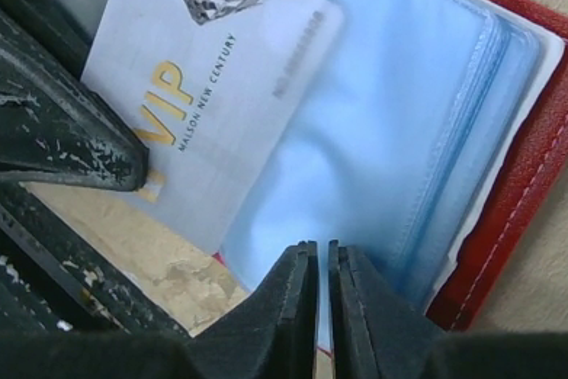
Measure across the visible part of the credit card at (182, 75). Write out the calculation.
Physical span ≈ 5.6 cm
Endpoints: (99, 28), (283, 132)
Span in pixels = √((283 - 99)² + (132 - 28)²) = 211 px
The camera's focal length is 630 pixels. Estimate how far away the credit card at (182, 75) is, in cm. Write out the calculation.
Depth = focal length × physical span / span in pixels = 630 × 5.6 / 211 = 16.7 cm
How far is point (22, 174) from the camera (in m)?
0.167
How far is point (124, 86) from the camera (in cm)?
16.6
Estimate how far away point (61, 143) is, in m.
0.165
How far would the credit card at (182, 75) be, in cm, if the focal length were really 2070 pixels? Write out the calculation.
Depth = focal length × physical span / span in pixels = 2070 × 5.6 / 211 = 54.9 cm
